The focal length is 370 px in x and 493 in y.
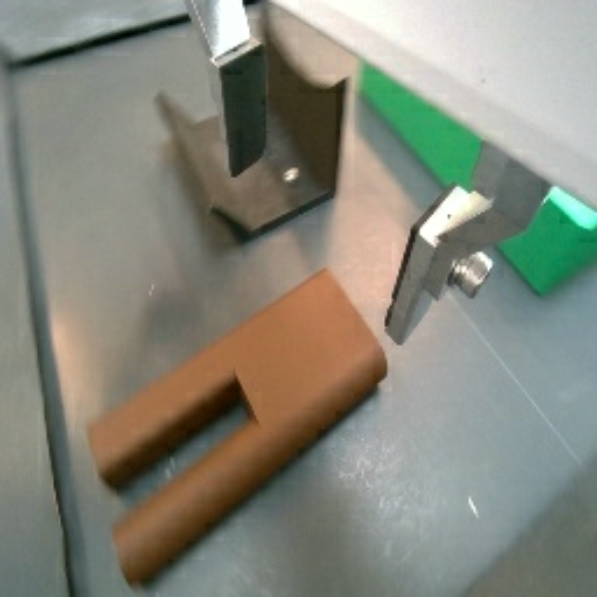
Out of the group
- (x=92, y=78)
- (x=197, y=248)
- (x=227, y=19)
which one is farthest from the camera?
(x=92, y=78)

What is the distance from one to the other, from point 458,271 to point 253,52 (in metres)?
0.105

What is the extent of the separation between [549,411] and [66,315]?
0.305 m

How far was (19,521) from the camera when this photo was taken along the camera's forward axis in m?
0.164

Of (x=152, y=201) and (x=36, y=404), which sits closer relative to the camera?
(x=36, y=404)

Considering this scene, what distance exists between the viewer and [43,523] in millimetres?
169

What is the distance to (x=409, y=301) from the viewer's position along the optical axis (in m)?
0.122

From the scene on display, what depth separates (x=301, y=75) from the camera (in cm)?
27.8

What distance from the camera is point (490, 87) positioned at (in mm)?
61

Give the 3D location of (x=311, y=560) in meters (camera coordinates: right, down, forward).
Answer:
(0.009, 0.095, 0.176)

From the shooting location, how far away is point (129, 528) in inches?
6.32

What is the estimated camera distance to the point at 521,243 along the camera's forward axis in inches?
9.97

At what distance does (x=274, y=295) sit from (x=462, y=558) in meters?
0.156

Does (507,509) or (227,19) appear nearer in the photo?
(227,19)

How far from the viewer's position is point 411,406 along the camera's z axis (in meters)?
0.214

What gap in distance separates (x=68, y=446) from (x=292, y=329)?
13.3 centimetres

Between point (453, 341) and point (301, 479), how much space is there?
0.119 meters

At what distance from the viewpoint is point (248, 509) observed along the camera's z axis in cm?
18.7

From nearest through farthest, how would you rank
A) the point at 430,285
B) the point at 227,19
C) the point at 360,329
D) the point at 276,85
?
the point at 430,285 < the point at 227,19 < the point at 360,329 < the point at 276,85

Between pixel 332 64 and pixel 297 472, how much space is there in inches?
13.16

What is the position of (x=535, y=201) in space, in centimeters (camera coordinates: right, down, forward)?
(5.9, -1.8, 8.7)

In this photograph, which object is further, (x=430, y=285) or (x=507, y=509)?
(x=507, y=509)

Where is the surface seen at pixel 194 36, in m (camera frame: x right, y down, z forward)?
(-0.114, -0.233, 0.424)
